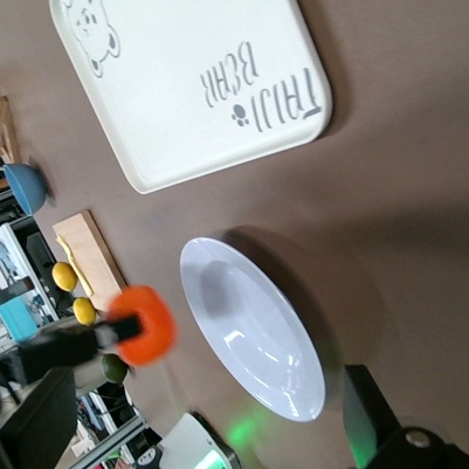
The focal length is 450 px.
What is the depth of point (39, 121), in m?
0.868
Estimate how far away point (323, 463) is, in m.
0.547
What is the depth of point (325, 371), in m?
0.453
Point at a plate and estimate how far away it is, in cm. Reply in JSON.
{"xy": [252, 328], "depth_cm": 52.1}
